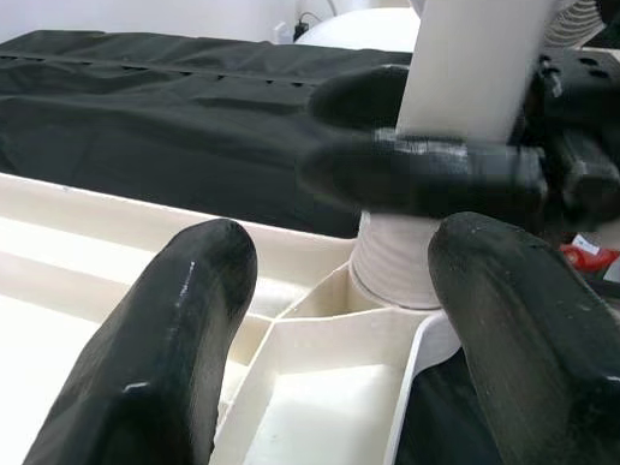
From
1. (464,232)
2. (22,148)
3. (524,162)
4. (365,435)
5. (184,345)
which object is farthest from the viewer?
(22,148)

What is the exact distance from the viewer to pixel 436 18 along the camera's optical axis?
0.439 feet

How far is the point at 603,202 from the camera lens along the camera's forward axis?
0.442ft

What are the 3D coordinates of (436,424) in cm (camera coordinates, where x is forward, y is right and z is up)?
(19.6, 5.0, -7.5)

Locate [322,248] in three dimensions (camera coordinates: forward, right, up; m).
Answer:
(0.223, 0.006, -0.007)

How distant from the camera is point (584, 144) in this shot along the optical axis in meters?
0.136

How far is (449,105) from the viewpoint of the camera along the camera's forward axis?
14.1 centimetres

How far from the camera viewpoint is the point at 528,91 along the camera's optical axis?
5.77 inches

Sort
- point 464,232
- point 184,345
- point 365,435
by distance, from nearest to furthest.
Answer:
point 184,345 → point 464,232 → point 365,435

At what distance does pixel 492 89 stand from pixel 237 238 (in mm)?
89

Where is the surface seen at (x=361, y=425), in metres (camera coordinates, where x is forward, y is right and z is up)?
(0.176, 0.018, -0.069)

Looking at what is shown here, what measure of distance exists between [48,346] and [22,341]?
1.4 centimetres

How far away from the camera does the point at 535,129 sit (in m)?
0.149

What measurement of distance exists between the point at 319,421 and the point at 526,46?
0.461ft

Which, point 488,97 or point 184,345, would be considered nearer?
point 184,345

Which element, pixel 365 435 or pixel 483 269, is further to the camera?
pixel 365 435

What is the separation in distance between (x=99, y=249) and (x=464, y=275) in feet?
0.712

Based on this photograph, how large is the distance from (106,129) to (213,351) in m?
0.353

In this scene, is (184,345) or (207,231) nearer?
(184,345)

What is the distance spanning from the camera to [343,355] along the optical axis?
190mm

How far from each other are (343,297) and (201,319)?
0.149 m

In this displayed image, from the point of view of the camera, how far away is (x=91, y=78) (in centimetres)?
44.7

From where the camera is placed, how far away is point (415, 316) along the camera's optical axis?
0.589ft
